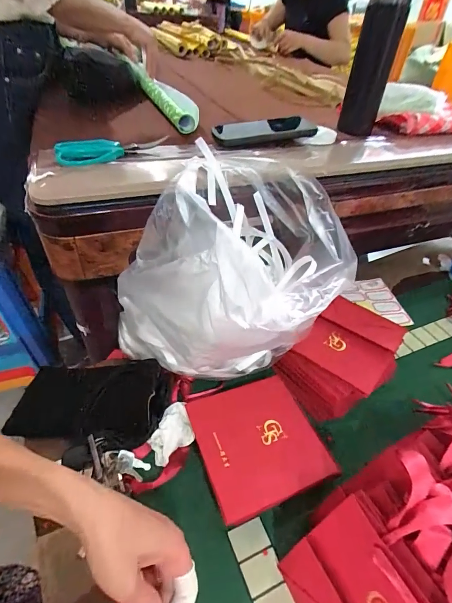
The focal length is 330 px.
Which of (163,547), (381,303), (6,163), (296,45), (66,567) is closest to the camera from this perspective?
(163,547)

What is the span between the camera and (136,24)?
0.755 m

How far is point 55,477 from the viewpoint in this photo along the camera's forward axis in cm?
27.6

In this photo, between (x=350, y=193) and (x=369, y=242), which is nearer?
(x=350, y=193)

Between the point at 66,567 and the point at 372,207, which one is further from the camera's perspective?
the point at 372,207

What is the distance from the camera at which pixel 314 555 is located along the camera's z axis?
12.06 inches

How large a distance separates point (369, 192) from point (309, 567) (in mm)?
489

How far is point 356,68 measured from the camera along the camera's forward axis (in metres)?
0.528

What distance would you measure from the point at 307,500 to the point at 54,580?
0.276 m

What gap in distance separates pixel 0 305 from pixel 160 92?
610mm

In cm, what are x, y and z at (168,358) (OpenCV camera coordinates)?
(-7.4, 7.3, 42.5)

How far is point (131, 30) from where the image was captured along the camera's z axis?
2.528 feet

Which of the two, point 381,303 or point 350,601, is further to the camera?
point 381,303

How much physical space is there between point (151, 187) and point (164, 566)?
38.2cm

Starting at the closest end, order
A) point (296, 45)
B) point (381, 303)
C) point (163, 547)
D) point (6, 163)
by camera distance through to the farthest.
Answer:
point (163, 547), point (381, 303), point (6, 163), point (296, 45)

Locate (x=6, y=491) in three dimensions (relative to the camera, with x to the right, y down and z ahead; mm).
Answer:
(-185, 161, 281)

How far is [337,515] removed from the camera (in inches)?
11.46

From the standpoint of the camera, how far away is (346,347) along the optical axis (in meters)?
0.467

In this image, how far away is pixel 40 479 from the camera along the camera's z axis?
27.5 cm

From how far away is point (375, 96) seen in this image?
22.36 inches

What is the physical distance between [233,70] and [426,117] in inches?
31.33

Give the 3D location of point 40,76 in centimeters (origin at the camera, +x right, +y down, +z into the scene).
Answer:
(-40.5, -49.1, 72.6)

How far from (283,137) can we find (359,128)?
192 millimetres
